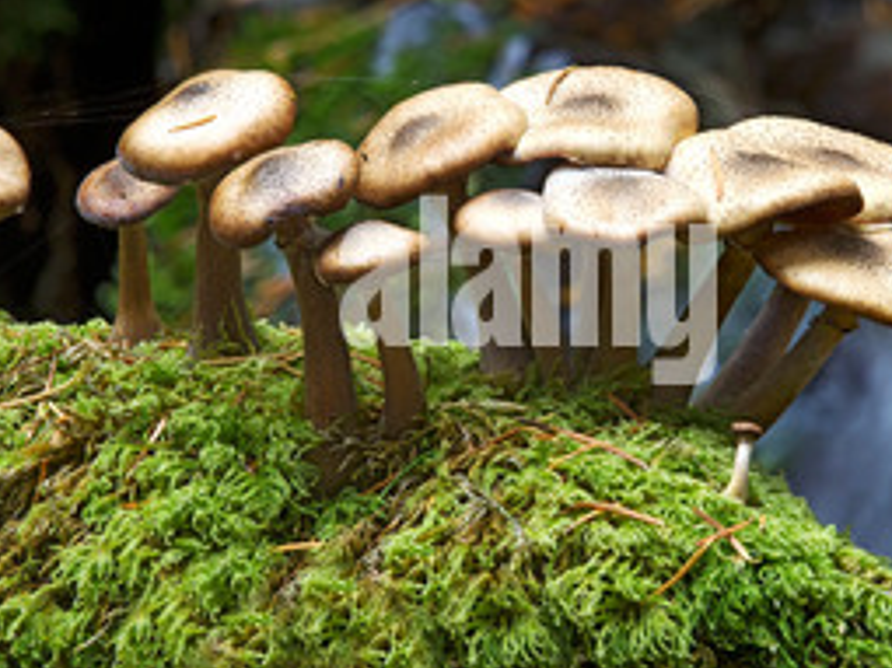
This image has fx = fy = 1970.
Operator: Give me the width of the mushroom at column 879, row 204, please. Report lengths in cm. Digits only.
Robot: 4.9
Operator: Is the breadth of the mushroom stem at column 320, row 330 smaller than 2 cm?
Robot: Yep.
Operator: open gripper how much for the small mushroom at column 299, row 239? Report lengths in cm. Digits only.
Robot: 3.4
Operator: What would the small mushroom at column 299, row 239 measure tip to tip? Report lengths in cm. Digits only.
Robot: 6.8
